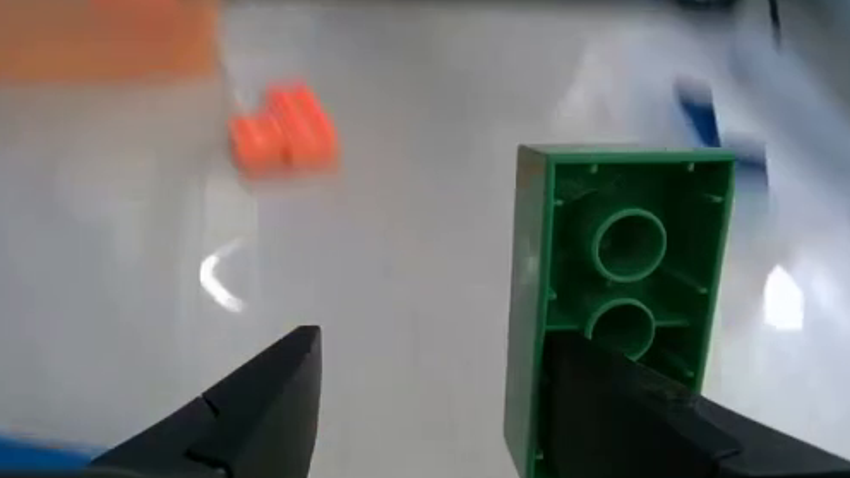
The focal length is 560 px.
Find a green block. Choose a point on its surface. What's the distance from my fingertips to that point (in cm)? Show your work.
Where the fingertips would meet: at (442, 352), depth ≈ 10.9 cm
Green block: at (622, 211), depth ≈ 9.3 cm
Ahead = object depth − fingertip depth = 9.3 − 10.9 = -1.6 cm
Right of the fingertips ≈ 2.9 cm
Down from the fingertips ≈ -2.6 cm
Distance = √(ahead² + right² + down²) = √((-1.6)² + 2.9² + (-2.6)²) = 4.2 cm
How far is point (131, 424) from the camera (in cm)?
25.0
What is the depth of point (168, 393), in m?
0.26
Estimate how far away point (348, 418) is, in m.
0.27
